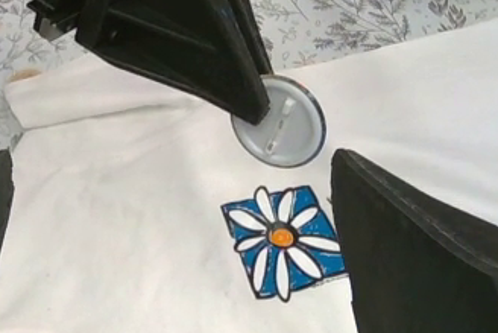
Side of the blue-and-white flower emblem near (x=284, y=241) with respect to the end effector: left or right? right
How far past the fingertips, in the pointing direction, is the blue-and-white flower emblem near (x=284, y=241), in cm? about 10.9 centimetres
